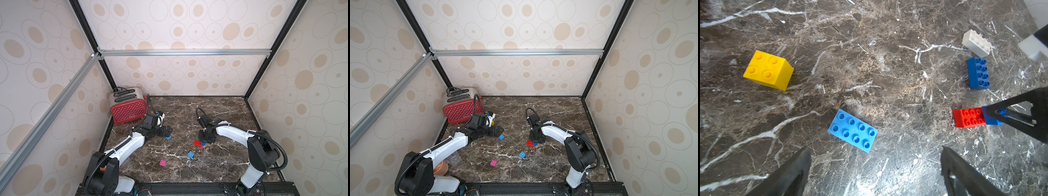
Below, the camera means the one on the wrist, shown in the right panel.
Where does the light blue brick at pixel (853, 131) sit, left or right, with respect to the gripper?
left

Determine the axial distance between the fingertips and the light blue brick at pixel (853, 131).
about 7.0 centimetres

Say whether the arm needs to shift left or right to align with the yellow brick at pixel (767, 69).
left

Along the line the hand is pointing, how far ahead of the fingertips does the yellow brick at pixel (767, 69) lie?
about 7.7 centimetres

